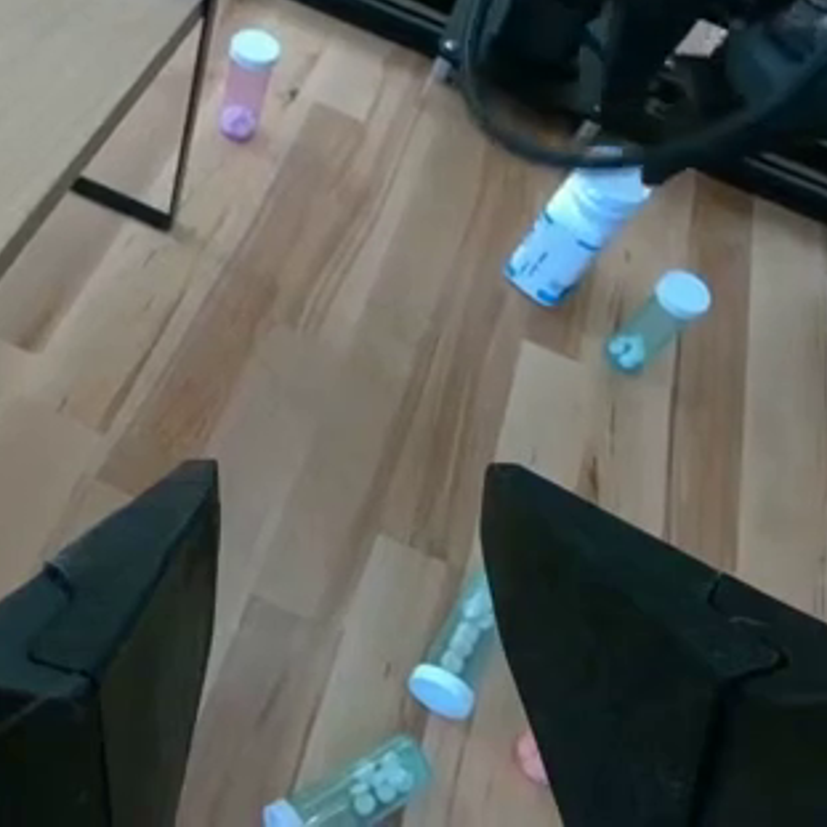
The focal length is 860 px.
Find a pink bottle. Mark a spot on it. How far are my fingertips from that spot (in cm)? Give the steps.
Where the fingertips would meet: pixel (367, 506), depth: about 11.0 cm
Pink bottle: pixel (256, 51), depth: about 46.6 cm
Ahead = object depth - fingertip depth = 46.6 - 11.0 = 35.6 cm
Right of the fingertips: about -2.7 cm
Down from the fingertips: about -18.3 cm
Total distance = sqrt(ahead^2 + right^2 + down^2) = sqrt(35.6^2 + (-2.7)^2 + (-18.3)^2) = 40.1 cm
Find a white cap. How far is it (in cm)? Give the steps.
Location: (437, 690)
Opposite edges: (410, 676), (472, 707)
Span in pixels = sqrt((472 - 410)^2 + (707 - 676)^2) = 69 px
Actual span: about 2.7 cm
Depth = focal length * actual span / span in pixels = 860 * 2.7 / 69 = 33.7 cm
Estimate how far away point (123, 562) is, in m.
0.076
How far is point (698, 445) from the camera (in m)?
0.456
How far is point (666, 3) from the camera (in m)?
0.380
